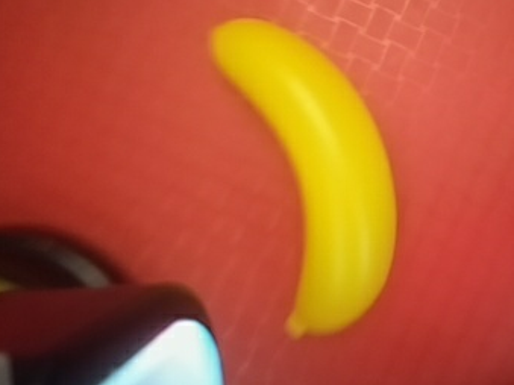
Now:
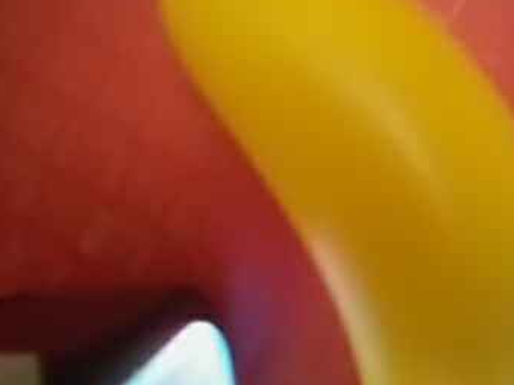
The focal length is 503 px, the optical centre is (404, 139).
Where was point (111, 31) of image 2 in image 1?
[188, 66]
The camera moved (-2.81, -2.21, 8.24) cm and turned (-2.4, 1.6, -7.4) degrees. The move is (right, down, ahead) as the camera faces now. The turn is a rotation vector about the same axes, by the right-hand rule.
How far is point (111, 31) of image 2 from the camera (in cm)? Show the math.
Same point in image 1: (188, 66)
Lens distortion: too large to triangulate
Estimated depth ~ 5.8 cm
